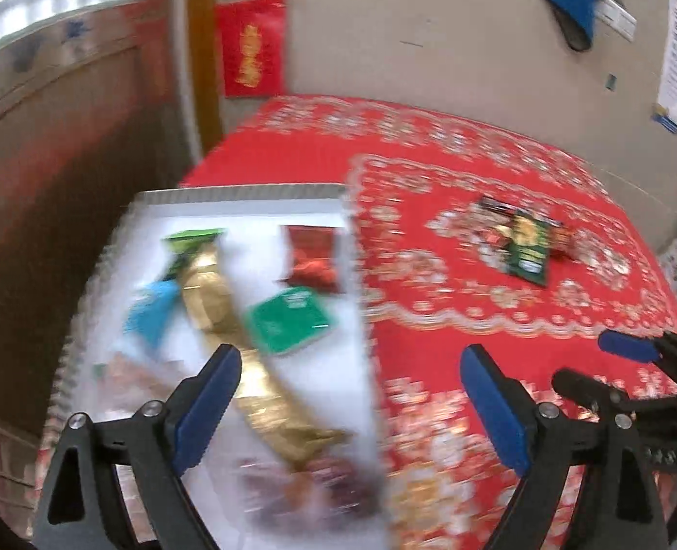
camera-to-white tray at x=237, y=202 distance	11.2 inches
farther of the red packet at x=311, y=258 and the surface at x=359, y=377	The red packet at x=311, y=258
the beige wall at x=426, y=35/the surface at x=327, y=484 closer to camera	The surface at x=327, y=484
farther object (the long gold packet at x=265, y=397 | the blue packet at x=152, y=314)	The blue packet
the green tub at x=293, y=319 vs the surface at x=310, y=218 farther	The surface at x=310, y=218
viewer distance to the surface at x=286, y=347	7.6 inches
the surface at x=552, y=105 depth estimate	20.4 inches
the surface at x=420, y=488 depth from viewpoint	5.9 inches
